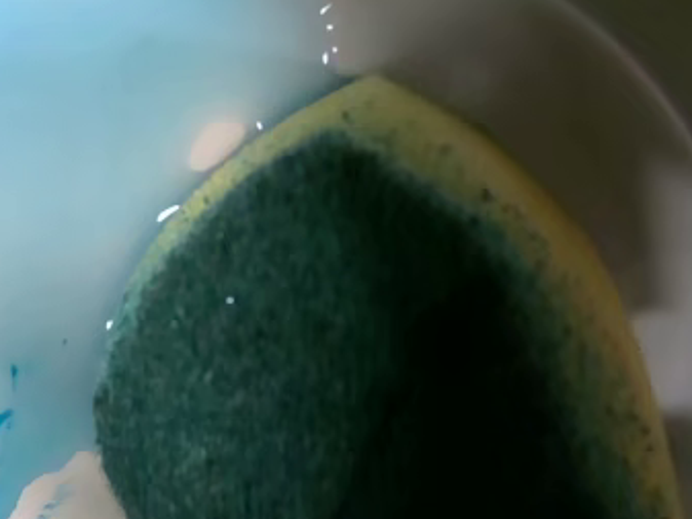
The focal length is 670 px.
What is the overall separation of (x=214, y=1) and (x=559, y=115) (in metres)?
0.04

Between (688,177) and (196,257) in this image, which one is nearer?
(196,257)

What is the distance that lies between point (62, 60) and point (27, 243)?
0.85 inches

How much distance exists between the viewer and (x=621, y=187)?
0.10 meters

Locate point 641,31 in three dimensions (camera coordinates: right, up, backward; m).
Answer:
(0.033, 0.026, -0.085)

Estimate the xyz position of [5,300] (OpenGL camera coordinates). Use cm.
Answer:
(-4.1, -0.5, -7.5)

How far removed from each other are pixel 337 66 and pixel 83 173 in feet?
0.10

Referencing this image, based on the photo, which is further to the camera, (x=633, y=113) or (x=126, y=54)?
(x=633, y=113)

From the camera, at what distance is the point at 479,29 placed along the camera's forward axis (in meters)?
0.08

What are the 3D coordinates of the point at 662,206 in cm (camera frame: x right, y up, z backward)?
(4.2, 0.7, -9.8)

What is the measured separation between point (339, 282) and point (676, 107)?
0.05 metres

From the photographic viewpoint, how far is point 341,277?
0.08m

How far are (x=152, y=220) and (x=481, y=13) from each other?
0.145ft

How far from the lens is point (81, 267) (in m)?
0.08

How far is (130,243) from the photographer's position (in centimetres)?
7.7

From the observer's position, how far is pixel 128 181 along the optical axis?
7.5cm

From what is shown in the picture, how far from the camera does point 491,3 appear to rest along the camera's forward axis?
79 millimetres

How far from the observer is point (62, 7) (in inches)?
2.52

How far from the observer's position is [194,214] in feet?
0.25
